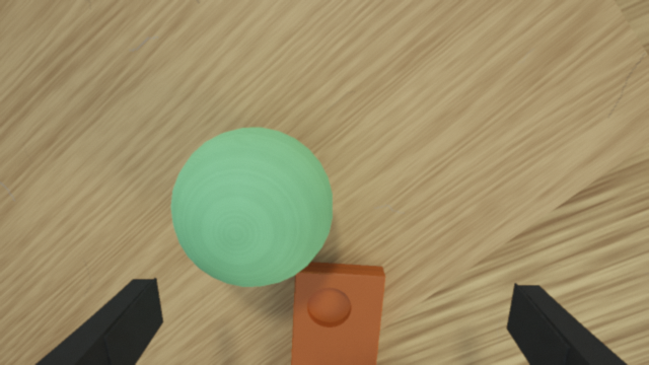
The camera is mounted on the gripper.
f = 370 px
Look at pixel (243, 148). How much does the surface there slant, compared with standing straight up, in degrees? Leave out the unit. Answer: 34
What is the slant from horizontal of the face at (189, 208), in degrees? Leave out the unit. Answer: 36
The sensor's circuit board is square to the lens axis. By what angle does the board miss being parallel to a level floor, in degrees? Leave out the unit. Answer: 13
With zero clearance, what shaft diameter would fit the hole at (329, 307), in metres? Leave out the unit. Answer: 0.019
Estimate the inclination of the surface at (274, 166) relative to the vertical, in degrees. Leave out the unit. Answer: 40
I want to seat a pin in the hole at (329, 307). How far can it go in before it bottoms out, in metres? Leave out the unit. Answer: 0.004
